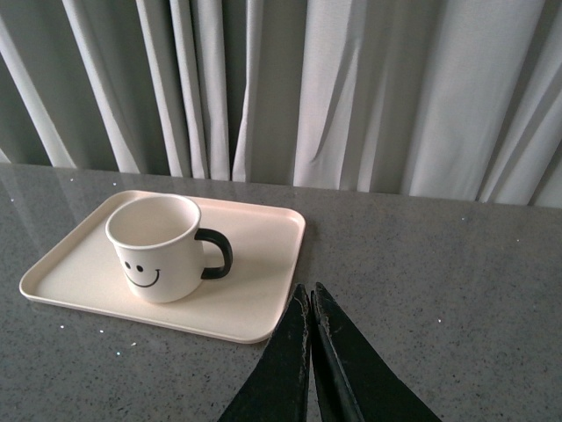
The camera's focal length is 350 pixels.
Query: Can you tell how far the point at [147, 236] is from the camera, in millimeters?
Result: 406 mm from the camera.
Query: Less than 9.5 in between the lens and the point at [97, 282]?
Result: No
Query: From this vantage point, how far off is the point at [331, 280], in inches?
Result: Roughly 16.1 in.
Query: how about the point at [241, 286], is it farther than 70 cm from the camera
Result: No
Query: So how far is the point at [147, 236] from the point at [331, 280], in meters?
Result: Somewhere around 0.220 m.
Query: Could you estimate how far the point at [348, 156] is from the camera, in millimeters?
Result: I'd estimate 531 mm.
